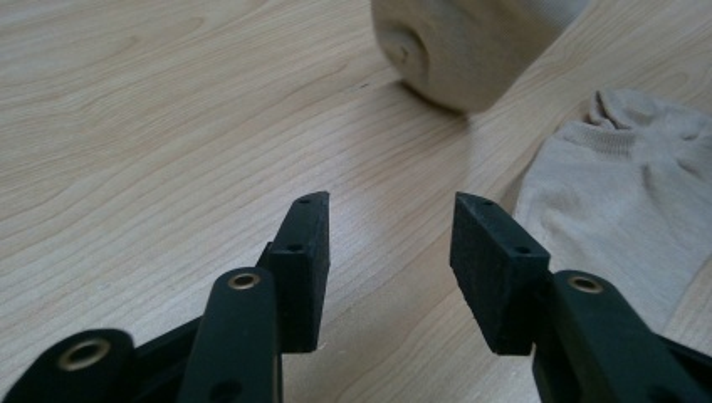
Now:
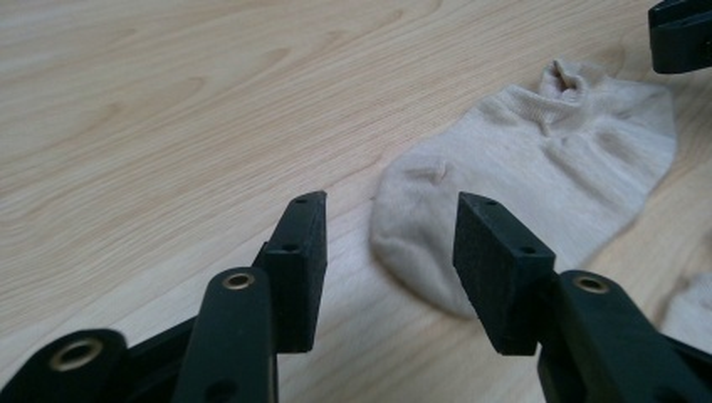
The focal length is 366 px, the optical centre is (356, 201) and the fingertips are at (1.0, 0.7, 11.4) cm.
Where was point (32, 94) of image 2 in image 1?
[64, 31]
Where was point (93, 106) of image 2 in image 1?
[116, 38]
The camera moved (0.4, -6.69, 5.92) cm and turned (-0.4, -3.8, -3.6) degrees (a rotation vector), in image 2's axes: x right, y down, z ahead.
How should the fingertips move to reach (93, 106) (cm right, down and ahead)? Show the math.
Match in image 1: (116, 38)
Lens distortion: small
Without the rotation = (116, 38) rotated by (0.4, 3.8, 3.6) degrees = (159, 28)
Disparity in y = 28 - 106 = -78 px
Pixels from centre = 28 - 201 = -173 px
Depth = (focal length * move down - pixels from centre * move ahead) / disparity = (366 * (-6.69) - (-173) * 5.92) / (-78) = (-2448.54 - (-1024.16)) / (-78) = -1424.38 / (-78) = 18.3 cm
Right of the camera: about -13.3 cm
Down from the camera: about -4.8 cm
Offset = (right, down, depth) - fingertips = (-13.3, -4.8, 18.3) - (1.0, 0.7, 11.4) = (-14.3, -5.5, 6.9) cm
Would closing now pinch that exact spot? no
